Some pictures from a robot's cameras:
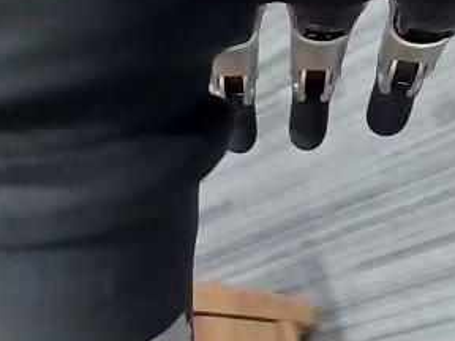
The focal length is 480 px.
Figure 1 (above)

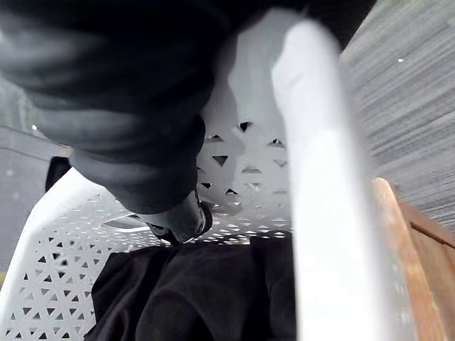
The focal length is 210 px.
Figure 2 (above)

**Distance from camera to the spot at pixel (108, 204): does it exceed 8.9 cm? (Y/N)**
Y

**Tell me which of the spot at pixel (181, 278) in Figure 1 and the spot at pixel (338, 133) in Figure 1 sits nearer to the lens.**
The spot at pixel (181, 278) in Figure 1

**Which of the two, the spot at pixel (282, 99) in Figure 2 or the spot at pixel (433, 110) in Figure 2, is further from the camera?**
The spot at pixel (433, 110) in Figure 2

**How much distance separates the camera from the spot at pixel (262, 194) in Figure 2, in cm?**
13 cm

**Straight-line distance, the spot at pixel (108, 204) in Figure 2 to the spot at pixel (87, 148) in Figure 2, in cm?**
11 cm

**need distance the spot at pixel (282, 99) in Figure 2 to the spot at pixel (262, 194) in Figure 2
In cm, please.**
7 cm

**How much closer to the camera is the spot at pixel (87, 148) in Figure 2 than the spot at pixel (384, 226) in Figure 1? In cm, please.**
51 cm

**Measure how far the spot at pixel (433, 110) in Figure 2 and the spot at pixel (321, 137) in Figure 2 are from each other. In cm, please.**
83 cm

